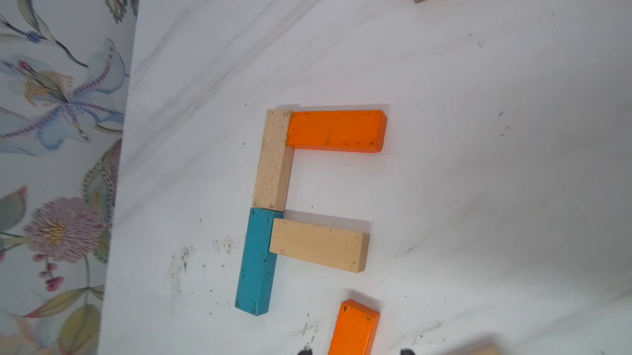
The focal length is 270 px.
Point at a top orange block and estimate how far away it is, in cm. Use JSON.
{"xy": [336, 130], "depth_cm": 22.1}
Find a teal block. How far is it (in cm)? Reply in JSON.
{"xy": [256, 263], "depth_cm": 24.3}
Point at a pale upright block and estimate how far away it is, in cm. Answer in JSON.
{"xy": [274, 160], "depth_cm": 24.6}
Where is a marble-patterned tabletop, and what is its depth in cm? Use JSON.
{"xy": [517, 194], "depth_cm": 17.2}
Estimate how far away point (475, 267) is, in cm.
17.8
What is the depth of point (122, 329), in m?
0.346
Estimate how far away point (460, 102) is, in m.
0.193
